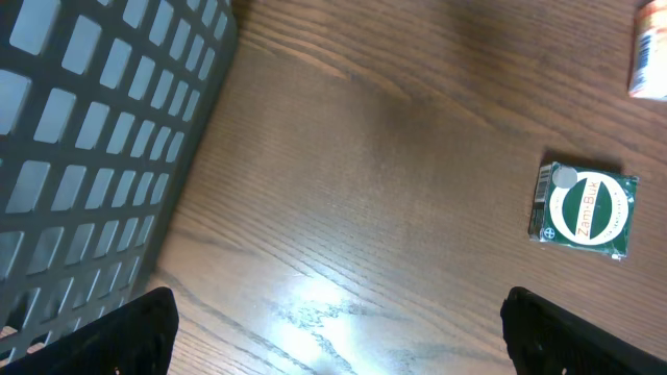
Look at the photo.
Could you estimate how far pixel (413, 190) is from the camera?
It's about 29.7 centimeters away.

Can you tell how far pixel (393, 320) is from the camera?
I'd estimate 29.4 centimeters.

Work out how far pixel (545, 295) is from the camera's viewpoint.
Maybe 28.0 centimeters.

What's the as-the-crow-flies distance from pixel (413, 190) to pixel (393, 320)?
Straight line: 11.5 centimeters.

please estimate depth for pixel (639, 176)
I'd say 27.5 centimeters.

Work out how far pixel (1, 188) is from pixel (374, 168).
About 23.9 centimeters apart.

What's the range from the camera to pixel (1, 188)?
It's roughly 14.1 centimeters from the lens.

